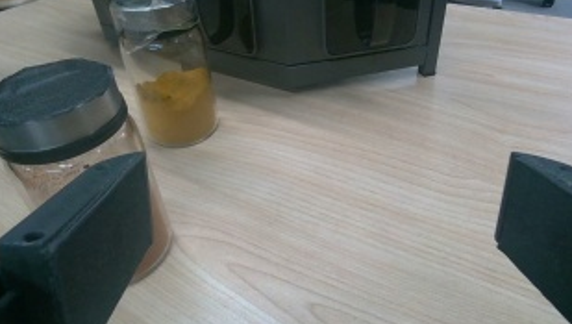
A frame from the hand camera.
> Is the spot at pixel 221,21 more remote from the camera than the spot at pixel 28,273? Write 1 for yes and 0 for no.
1
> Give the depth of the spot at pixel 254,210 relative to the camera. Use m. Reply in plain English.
Estimated at 0.250 meters.
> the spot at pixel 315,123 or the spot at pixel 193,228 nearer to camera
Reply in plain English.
The spot at pixel 193,228 is closer.
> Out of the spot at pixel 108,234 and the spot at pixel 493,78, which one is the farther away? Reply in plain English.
The spot at pixel 493,78, it's more distant.
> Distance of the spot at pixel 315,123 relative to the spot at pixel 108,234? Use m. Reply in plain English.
Looks like 0.251 meters.
